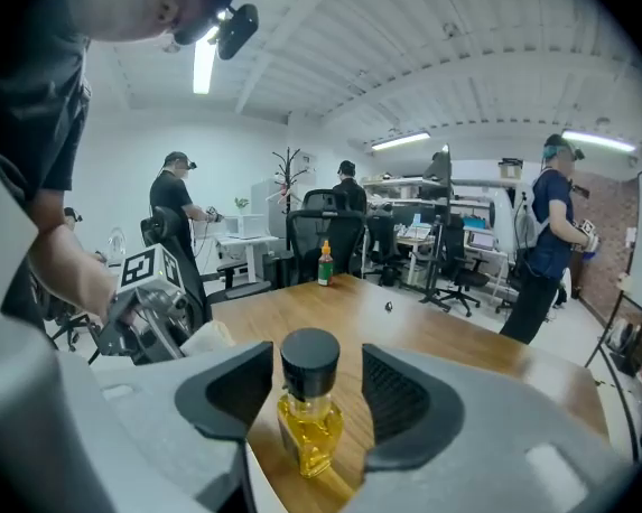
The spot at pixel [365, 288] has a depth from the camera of 66 cm.
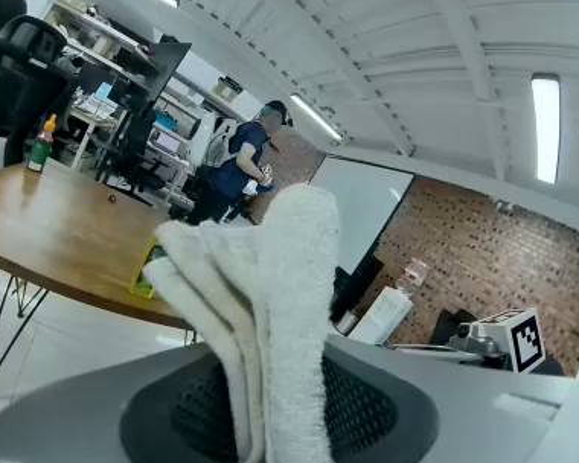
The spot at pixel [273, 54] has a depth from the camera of 318 cm.
